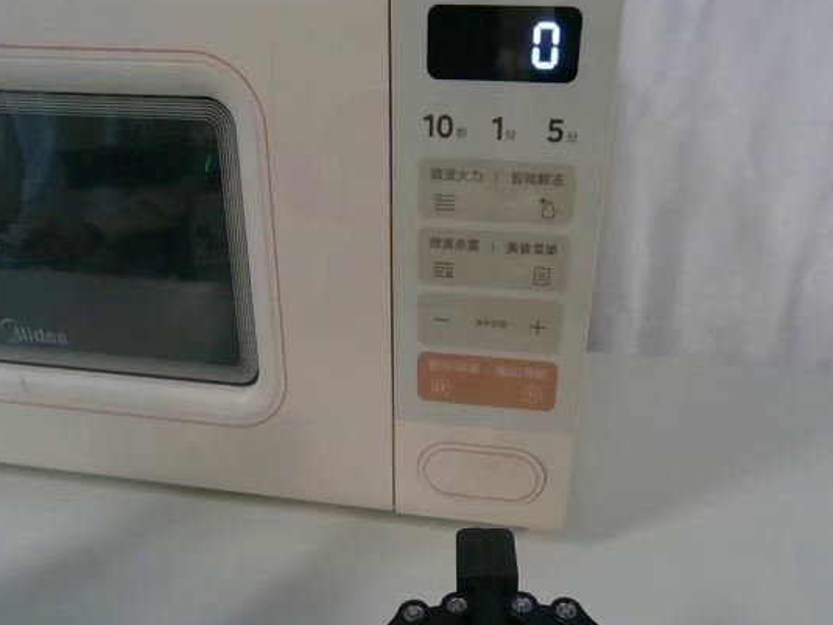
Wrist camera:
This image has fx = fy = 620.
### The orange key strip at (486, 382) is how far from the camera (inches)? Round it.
roughly 10 inches

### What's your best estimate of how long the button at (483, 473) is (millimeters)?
roughly 58 millimeters

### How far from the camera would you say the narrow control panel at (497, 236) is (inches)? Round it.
roughly 9 inches

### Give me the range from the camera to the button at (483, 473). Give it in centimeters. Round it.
roughly 28 centimeters

